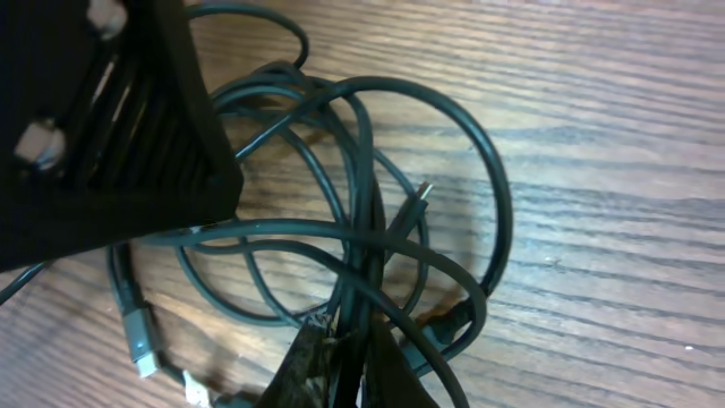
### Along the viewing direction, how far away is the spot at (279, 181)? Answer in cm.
16.9 cm, roughly.

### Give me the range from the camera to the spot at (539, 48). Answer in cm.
Its depth is about 15.5 cm.

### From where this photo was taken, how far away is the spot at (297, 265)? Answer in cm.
16.2 cm or so.

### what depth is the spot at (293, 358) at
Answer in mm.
Maybe 67 mm.

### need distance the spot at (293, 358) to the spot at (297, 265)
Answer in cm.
They're about 9.6 cm apart.

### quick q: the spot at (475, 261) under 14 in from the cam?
Yes

